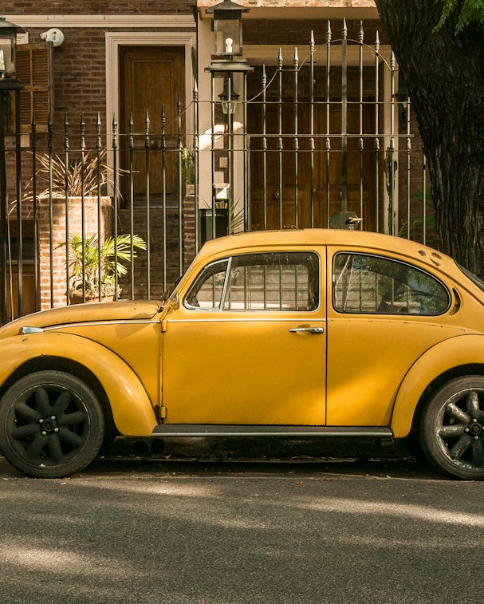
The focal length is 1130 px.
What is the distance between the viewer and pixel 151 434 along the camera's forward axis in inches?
285

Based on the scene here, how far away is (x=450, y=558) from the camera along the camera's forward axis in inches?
218

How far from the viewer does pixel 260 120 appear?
55.3ft

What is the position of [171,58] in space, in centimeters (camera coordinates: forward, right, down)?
(1743, -111, -379)

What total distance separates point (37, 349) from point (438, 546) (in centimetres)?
289

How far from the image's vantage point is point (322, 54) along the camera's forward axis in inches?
639

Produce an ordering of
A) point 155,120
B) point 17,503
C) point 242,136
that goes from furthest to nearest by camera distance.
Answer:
point 155,120 → point 242,136 → point 17,503

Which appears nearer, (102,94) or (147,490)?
(147,490)

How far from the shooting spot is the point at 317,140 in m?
16.6

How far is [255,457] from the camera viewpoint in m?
8.18

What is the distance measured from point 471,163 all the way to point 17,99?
473 cm

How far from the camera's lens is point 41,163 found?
14.7 meters

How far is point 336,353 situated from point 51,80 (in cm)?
1076

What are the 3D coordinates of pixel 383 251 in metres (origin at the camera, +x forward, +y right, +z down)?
(7.38, 0.93, -0.33)

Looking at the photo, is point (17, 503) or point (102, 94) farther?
point (102, 94)

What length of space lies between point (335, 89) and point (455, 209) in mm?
8217

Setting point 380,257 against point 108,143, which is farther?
point 108,143

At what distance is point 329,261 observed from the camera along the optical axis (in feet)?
24.1

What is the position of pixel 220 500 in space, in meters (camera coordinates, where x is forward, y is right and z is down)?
(6.76, -0.13, 1.17)

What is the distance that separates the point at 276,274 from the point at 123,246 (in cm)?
734

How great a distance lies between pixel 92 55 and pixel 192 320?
10.9 meters

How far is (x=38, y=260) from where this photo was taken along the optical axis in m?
11.4

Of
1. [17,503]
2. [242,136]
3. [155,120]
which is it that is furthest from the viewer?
[155,120]
